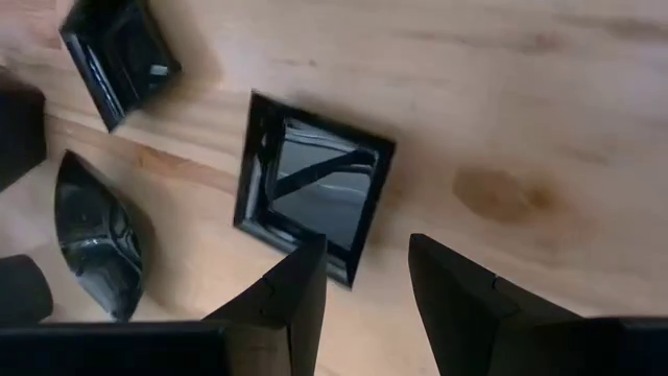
Query: left or right of the gripper, the square glossy black mini plate at (x=316, y=162)?
Result: left
Query: In the direction the gripper is pointing, how far off is the square glossy black mini plate at (x=316, y=162)? A rough figure will do.
Result: 4 centimeters
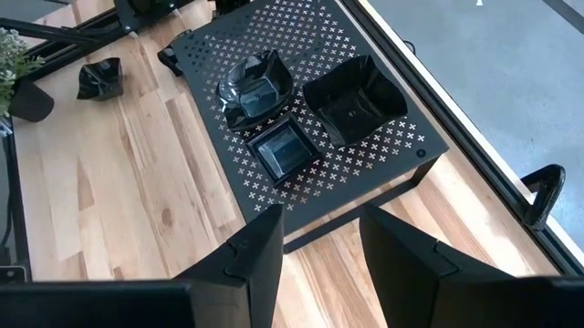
Query: left or right of the gripper, the square mini plate at (x=283, y=148)?
Result: left
Query: In the direction the gripper is pointing, how far off is the square mini plate at (x=283, y=148)? A rough figure will do.
Result: 22 centimeters
